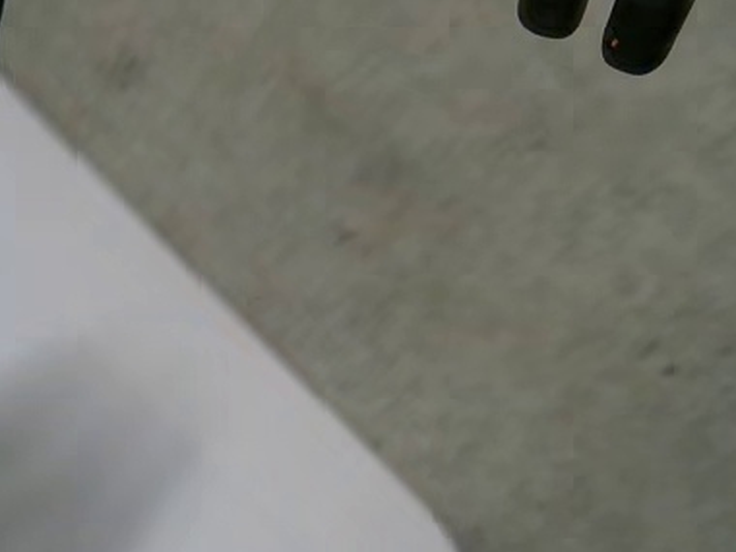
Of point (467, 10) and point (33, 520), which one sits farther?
point (467, 10)

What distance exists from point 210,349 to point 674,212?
33.4 centimetres

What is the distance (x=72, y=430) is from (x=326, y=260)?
10.14 inches

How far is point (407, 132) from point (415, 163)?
0.074ft

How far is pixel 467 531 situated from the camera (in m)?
0.62

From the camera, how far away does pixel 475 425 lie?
59.4cm

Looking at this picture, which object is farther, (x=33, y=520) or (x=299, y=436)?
(x=299, y=436)

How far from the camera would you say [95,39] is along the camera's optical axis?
0.54 metres

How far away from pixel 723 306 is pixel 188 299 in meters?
0.38

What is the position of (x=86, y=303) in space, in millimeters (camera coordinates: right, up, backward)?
(-168, -16, -445)

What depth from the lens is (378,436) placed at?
23.71 inches

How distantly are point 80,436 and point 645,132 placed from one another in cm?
40.5

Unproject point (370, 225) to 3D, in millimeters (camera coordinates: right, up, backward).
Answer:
(1, 37, -558)

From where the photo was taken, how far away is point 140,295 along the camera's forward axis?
49.9cm

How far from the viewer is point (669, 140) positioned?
0.53 m

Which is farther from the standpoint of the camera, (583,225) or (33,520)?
(583,225)

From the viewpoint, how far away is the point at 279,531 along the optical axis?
421 mm

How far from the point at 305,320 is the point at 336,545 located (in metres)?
0.18

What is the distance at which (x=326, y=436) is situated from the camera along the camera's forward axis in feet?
1.83

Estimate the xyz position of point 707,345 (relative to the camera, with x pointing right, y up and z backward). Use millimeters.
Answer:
(241, -49, -562)

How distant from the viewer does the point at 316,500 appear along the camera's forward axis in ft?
1.58
